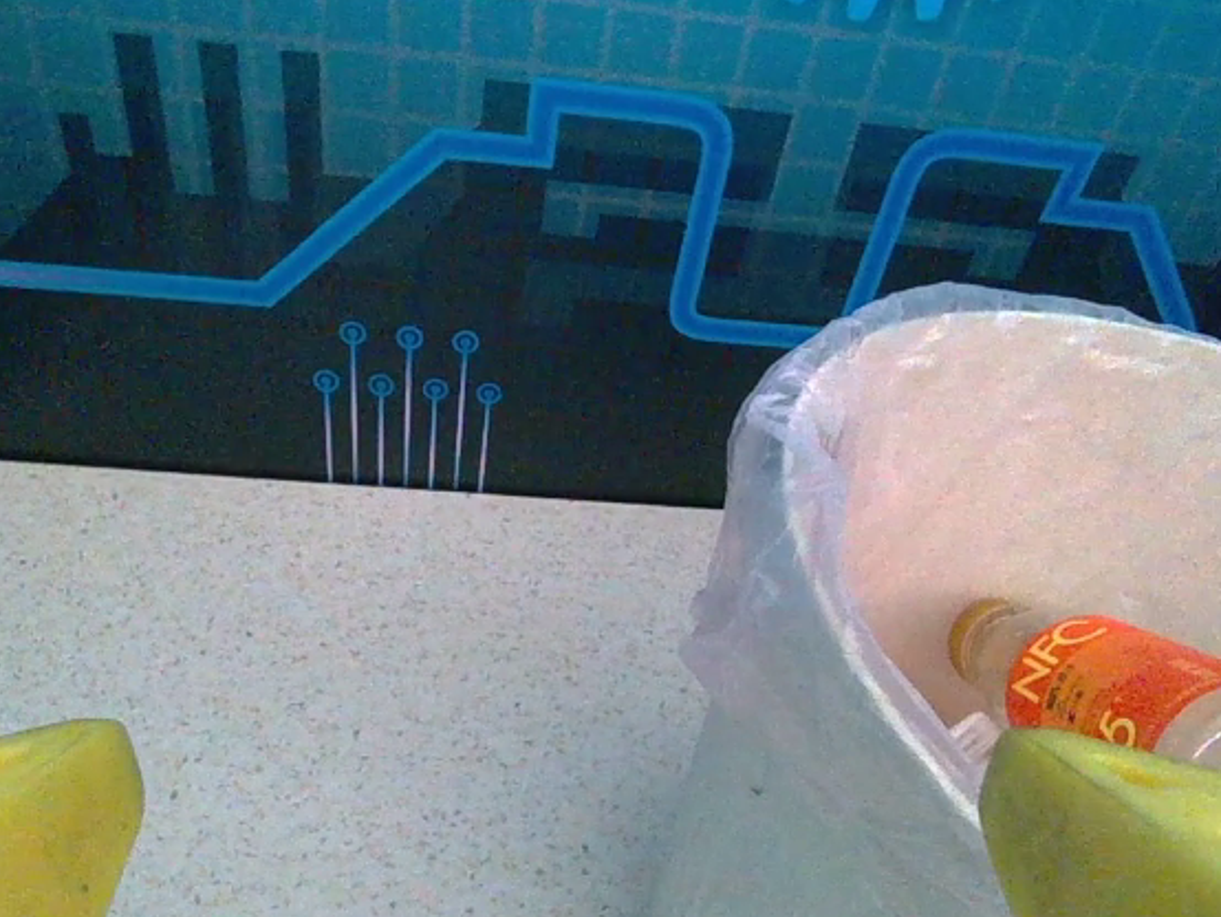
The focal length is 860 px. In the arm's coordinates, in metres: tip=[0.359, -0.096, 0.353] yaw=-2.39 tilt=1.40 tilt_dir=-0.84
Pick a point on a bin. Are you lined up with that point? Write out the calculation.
Bin: pixel (878, 655)
Going straight down, the gripper lands: below the picture
Error right in the picture ≈ 0.069 m
Error up in the picture ≈ 0.058 m
Picture right, in the arm's axes = (cos(yaw), sin(yaw)) = (cos(-2.39), sin(-2.39)) = (-0.731, -0.683)
Picture up, in the arm's axes = (-sin(yaw), cos(yaw)) = (0.683, -0.731)
Move = error right * picture right + error up * picture up = 0.069 * (-0.731, -0.683) + 0.058 * (0.683, -0.731) = (-0.011, -0.090) m
Target = tip + move = (0.359, -0.096) + (-0.011, -0.090) = (0.348, -0.186) m
Length of the move = sqrt((-0.011)^2 + (-0.090)^2) = 0.091 m
Lined up (within 0.02 m)? 0.091 >= 0.02, so no
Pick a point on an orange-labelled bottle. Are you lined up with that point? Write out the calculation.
Orange-labelled bottle: pixel (1109, 677)
Going straight down, the gripper lands: below the picture
Error right in the picture ≈ 0.185 m
Error up in the picture ≈ 0.116 m
Picture right, in the arm's axes = (cos(yaw), sin(yaw)) = (cos(-2.39), sin(-2.39)) = (-0.731, -0.683)
Picture up, in the arm's axes = (-sin(yaw), cos(yaw)) = (0.683, -0.731)
Move = error right * picture right + error up * picture up = 0.185 * (-0.731, -0.683) + 0.116 * (0.683, -0.731) = (-0.056, -0.211) m
Target = tip + move = (0.359, -0.096) + (-0.056, -0.211) = (0.303, -0.307) m
Length of the move = sqrt((-0.056)^2 + (-0.211)^2) = 0.218 m
Lined up (within 0.02 m)? 0.218 >= 0.02, so no
